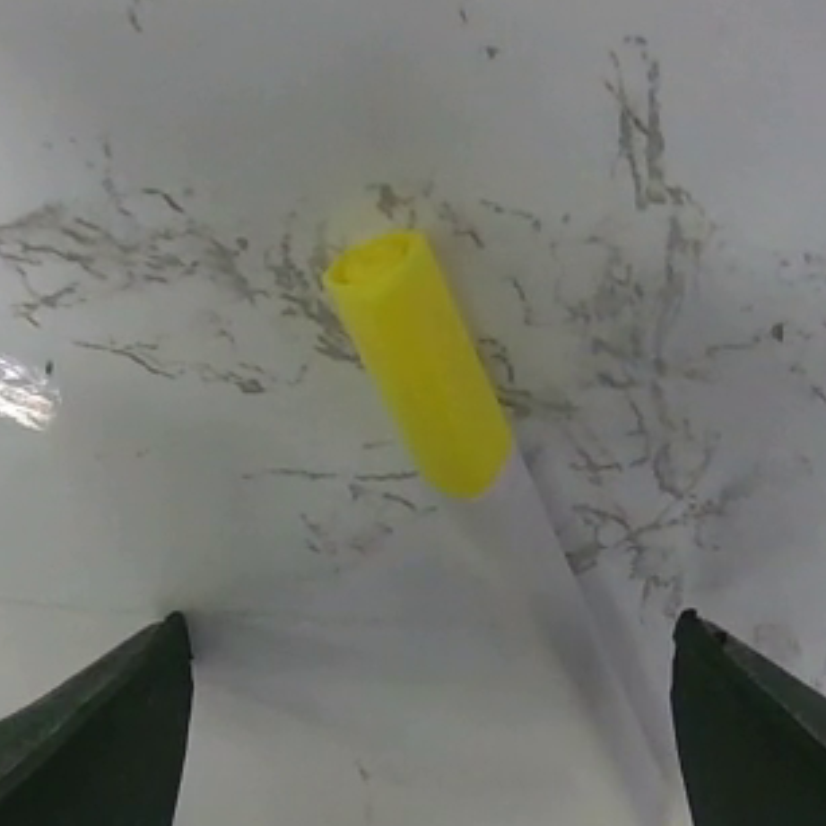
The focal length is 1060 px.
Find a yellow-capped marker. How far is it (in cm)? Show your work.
Position in the image: (388, 289)
Edges: (381, 386), (471, 345)
Apparent span = sqrt((471 - 381)**2 + (386 - 345)**2) = 99 px
Actual span ~ 1.1 cm
Depth = focal length * actual span / apparent span = 1060 * 1.1 / 99 = 11.8 cm
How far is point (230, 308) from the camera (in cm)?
12.1
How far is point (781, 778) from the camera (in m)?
0.10
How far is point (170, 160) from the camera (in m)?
0.11
